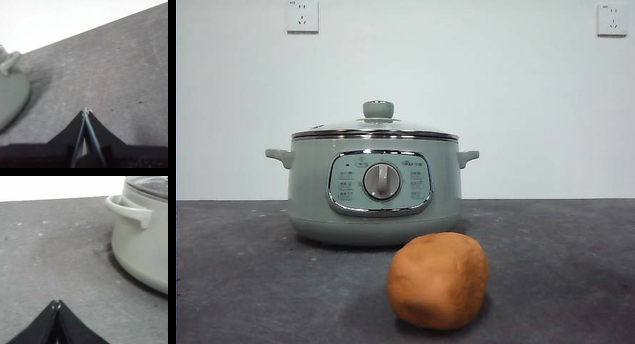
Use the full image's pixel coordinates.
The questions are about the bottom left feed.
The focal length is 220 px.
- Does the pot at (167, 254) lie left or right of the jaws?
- Right.
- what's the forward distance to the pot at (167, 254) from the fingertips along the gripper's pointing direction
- 14.4 centimeters.
